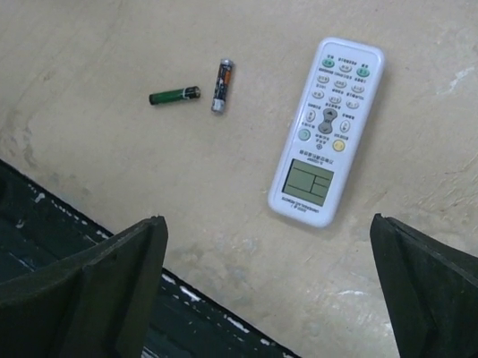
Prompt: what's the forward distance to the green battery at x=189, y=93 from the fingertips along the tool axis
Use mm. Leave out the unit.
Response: 165

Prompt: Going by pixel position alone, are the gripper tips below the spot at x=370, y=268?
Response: Nope

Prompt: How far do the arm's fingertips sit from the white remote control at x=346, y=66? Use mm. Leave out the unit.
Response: 156

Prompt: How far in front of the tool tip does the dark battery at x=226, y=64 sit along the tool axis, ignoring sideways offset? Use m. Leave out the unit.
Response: 0.177

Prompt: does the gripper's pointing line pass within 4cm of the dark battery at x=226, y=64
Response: Nope

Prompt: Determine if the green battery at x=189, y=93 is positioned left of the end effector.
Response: Yep

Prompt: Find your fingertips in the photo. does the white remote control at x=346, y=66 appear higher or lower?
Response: Higher

